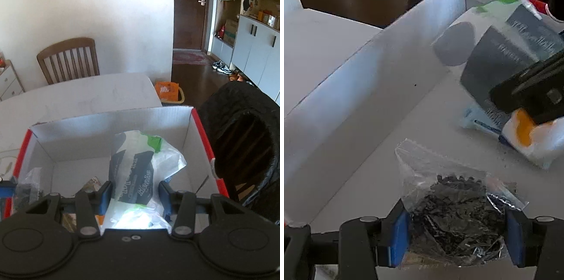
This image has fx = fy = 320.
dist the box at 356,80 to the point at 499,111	12.0 cm
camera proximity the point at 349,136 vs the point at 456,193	The point at 456,193
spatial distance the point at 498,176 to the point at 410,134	9.7 cm
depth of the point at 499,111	19.9 cm
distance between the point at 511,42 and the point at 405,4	178.5 cm
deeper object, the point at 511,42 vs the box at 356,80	The box at 356,80
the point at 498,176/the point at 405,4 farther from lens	The point at 405,4
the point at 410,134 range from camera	32.5 cm
